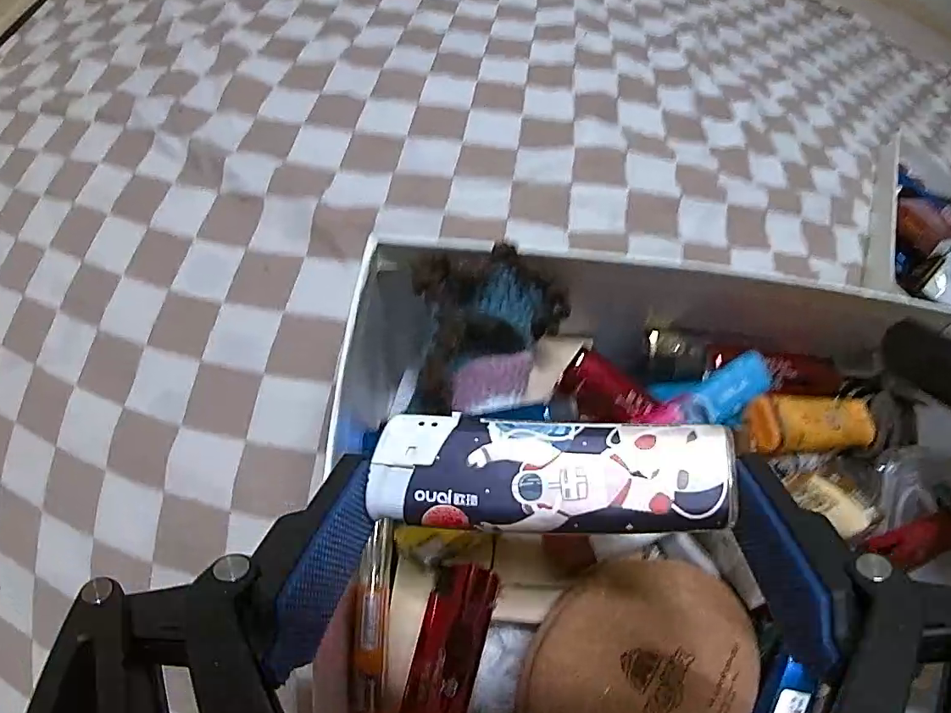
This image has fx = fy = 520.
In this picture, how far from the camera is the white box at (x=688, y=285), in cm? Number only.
20.3
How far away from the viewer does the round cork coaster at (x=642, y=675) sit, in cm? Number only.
13.8
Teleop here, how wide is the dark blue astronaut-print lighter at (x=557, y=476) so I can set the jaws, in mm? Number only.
24
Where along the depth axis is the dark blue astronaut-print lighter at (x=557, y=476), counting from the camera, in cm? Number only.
10.4
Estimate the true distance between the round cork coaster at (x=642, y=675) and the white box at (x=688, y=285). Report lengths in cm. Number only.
14.6
